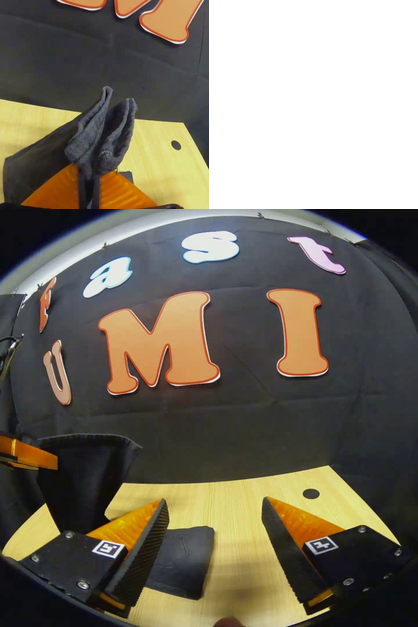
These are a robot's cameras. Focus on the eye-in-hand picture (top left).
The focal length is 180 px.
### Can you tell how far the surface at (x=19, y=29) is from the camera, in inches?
13.9 in

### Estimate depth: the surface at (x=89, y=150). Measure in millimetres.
129 mm

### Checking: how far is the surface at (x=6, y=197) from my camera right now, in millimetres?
307 mm

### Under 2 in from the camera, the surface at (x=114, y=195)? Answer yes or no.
No

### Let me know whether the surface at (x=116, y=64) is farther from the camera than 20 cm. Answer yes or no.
Yes

